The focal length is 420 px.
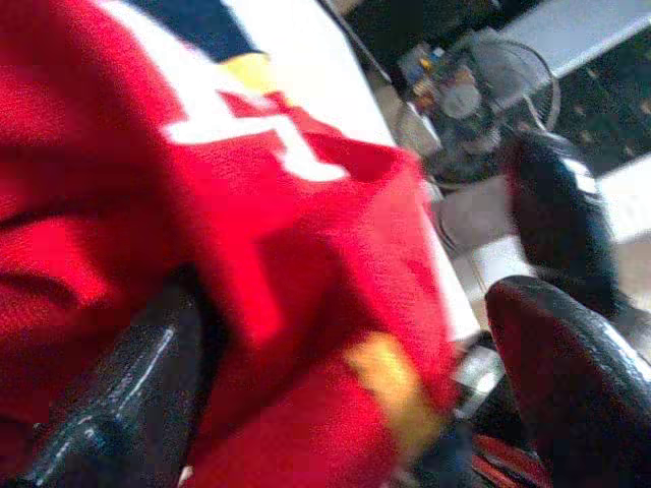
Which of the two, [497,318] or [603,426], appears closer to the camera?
[603,426]

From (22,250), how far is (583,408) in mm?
107

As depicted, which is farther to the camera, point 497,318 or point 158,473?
point 497,318

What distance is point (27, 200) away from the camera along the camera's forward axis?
8.5 cm

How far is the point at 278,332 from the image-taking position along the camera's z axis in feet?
0.293

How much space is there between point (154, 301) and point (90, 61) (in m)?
0.045

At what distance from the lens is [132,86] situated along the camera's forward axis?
0.075 m

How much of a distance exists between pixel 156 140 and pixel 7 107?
0.028m

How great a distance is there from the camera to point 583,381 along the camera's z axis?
67 millimetres

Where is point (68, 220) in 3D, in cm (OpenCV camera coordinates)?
(-5.6, -0.5, 8.7)

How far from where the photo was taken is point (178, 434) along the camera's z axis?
0.070 meters

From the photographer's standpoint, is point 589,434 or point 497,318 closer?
point 589,434

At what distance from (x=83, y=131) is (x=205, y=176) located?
0.092 feet

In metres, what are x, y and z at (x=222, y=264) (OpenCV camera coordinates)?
(-0.020, 0.004, 0.076)

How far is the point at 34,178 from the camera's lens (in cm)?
8.3

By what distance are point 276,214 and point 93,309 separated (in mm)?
42

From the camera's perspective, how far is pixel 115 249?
0.089m

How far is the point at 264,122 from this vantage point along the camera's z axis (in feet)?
0.346

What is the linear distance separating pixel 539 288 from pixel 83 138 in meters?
0.098

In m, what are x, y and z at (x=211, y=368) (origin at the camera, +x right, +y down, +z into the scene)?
(-0.023, 0.024, 0.079)

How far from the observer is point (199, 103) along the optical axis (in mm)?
85
